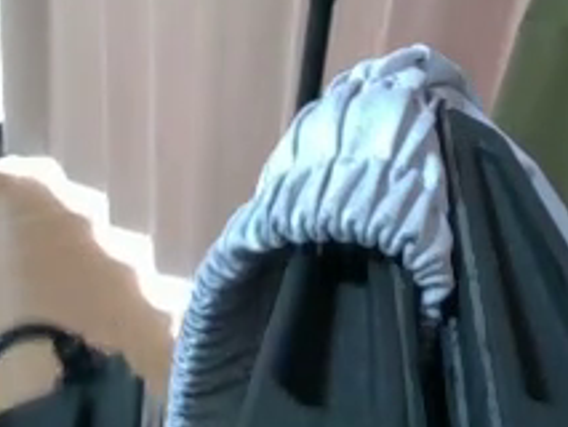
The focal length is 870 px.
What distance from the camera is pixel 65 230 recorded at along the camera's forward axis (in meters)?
1.644

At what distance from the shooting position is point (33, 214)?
5.529 feet

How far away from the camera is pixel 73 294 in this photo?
58.82 inches

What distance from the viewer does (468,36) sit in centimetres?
75.8
